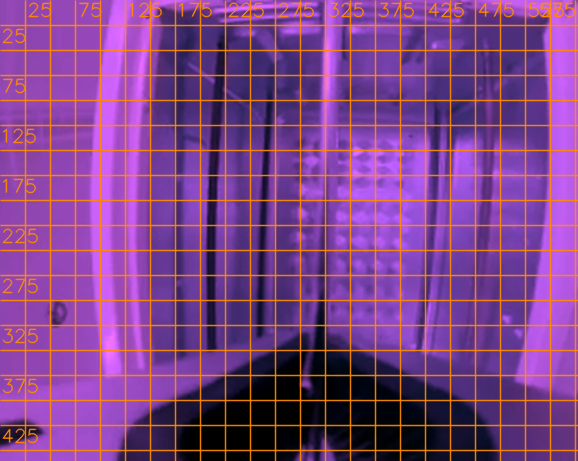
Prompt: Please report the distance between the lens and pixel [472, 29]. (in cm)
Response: 13.0

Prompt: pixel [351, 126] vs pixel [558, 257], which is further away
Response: pixel [351, 126]

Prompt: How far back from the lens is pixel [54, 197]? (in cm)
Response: 259.8

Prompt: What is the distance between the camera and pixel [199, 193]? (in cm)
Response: 22.6

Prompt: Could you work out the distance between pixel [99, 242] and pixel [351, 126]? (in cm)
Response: 29.7

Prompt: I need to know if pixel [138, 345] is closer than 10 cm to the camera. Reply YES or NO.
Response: NO

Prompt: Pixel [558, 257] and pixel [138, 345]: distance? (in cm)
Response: 23.4

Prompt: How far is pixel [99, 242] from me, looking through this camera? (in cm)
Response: 15.7

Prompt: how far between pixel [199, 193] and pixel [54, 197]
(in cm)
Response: 321.3

